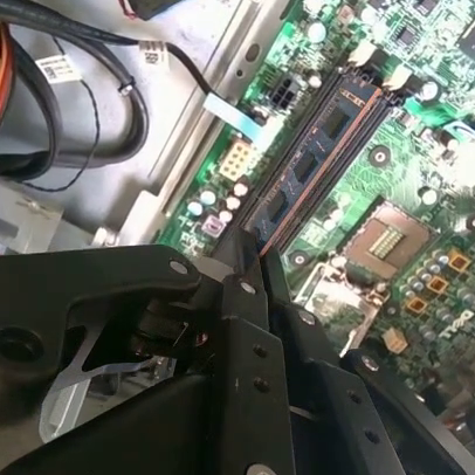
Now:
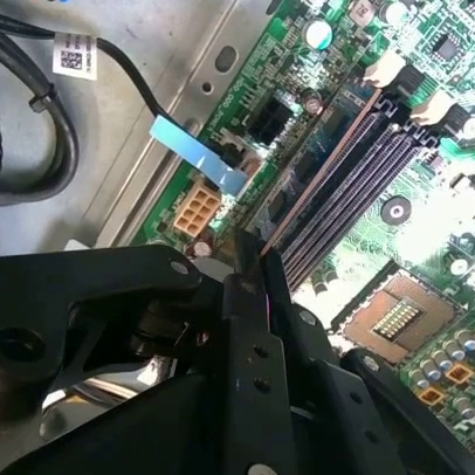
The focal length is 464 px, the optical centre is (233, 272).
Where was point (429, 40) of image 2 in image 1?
[394, 31]
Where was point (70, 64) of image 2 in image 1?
[151, 61]
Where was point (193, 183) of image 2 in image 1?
[233, 141]
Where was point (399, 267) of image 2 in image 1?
[385, 200]
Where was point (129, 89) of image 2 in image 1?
[186, 76]
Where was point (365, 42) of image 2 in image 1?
[349, 35]
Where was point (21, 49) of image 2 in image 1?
[113, 53]
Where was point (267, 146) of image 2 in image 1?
[284, 113]
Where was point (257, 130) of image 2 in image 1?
[277, 100]
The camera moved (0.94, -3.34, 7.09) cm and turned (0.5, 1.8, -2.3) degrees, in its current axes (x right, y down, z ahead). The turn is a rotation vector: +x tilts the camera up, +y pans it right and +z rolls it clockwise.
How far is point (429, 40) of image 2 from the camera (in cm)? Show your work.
In image 1: (394, 31)
Lens distortion: small
Without the rotation = (394, 31) rotated by (-0.5, -1.8, 2.3) degrees = (386, 45)
Shift in x = 386 - 429 = -43 px
Pixels from centre = 386 - 233 = 153 px
Depth = (focal length * move right - pixels from centre * move ahead) / shift = (464 * 0.94 - 153 * 7.09) / (-43) = (436.16 - 1084.77) / (-43) = -648.61 / (-43) = 15.1 cm
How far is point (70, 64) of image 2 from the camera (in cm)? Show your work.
In image 1: (151, 61)
Lens distortion: small
Without the rotation = (151, 61) rotated by (-0.5, -1.8, 2.3) degrees = (145, 61)
Shift in x = 145 - 70 = 75 px
Pixels from centre = 145 - 233 = -88 px
Depth = (focal length * move right - pixels from centre * move ahead) / shift = (464 * 0.94 - (-88) * 7.09) / 75 = (436.16 - (-623.92)) / 75 = 1060.08 / 75 = 14.1 cm
